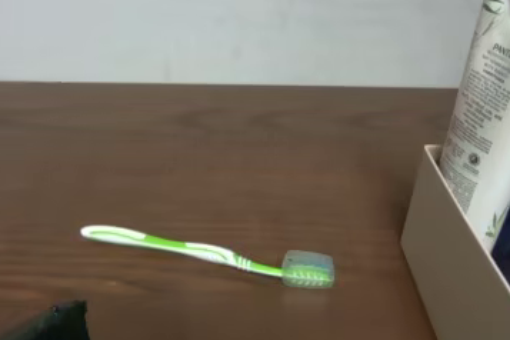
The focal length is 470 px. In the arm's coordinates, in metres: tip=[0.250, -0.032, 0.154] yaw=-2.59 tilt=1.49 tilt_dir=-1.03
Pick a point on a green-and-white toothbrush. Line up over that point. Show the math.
Green-and-white toothbrush: pixel (306, 272)
Going straight down, the gripper lands: below the image
Gap right in the image ≈ 0.020 m
Gap up in the image ≈ 0.168 m
Image right, in the arm's axes = (cos(yaw), sin(yaw)) = (cos(-2.59), sin(-2.59)) = (-0.852, -0.524)
Image up, in the arm's axes = (-sin(yaw), cos(yaw)) = (0.524, -0.852)
Move = gap right · image right + gap up · image up = 0.020 · (-0.852, -0.524) + 0.168 · (0.524, -0.852) = (0.071, -0.154) m
Goal = tip + move = (0.250, -0.032) + (0.071, -0.154) = (0.321, -0.186) m
Distance to move = √(0.071² + (-0.154)²) = 0.170 m
Lined up before moving (within 0.02 m)? 0.170 ≥ 0.02, so no
